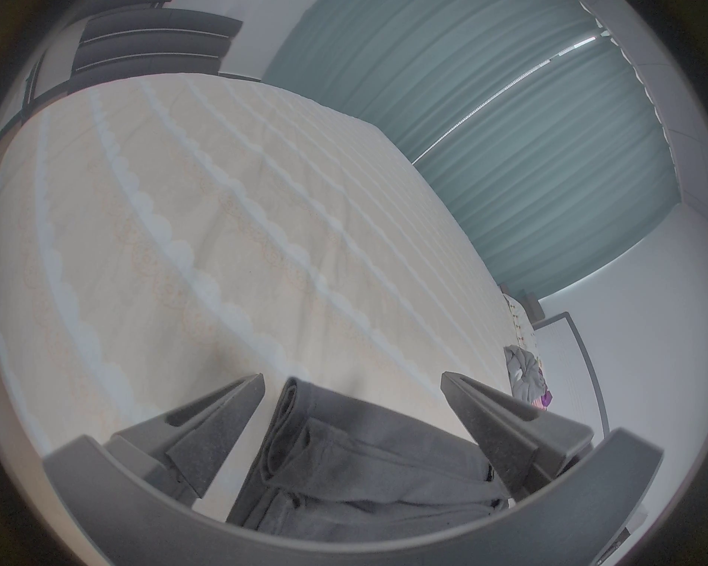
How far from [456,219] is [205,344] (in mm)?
1651

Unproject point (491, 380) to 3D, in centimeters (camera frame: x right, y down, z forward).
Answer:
(32.3, 23.0, 36.5)

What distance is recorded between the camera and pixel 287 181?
0.204 meters

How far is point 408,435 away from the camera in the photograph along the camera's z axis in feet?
0.478

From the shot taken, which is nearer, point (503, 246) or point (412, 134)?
point (412, 134)

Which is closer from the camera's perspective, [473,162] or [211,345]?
[211,345]

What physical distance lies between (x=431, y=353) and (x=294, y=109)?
1.808 ft

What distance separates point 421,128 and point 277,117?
131.5 cm

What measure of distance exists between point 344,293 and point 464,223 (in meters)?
1.544

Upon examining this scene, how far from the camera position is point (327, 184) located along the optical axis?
0.260 m

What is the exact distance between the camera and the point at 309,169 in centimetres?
24.8

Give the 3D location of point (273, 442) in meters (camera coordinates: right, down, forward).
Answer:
(-0.047, 0.094, 0.088)

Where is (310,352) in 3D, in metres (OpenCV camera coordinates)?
(-0.033, 0.052, 0.136)

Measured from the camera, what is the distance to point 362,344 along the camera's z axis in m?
0.174

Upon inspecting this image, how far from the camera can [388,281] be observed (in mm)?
249

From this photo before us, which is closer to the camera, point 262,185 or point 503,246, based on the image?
point 262,185

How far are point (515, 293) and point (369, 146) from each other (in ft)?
6.168

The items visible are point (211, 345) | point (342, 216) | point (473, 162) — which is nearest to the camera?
point (211, 345)

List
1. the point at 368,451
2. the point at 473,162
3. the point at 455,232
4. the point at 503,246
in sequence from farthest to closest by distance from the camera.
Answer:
1. the point at 503,246
2. the point at 473,162
3. the point at 455,232
4. the point at 368,451

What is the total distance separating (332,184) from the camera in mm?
270

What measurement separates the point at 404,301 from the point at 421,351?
0.225ft

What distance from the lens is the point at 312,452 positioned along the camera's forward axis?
0.316ft

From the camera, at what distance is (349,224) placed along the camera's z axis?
9.77 inches
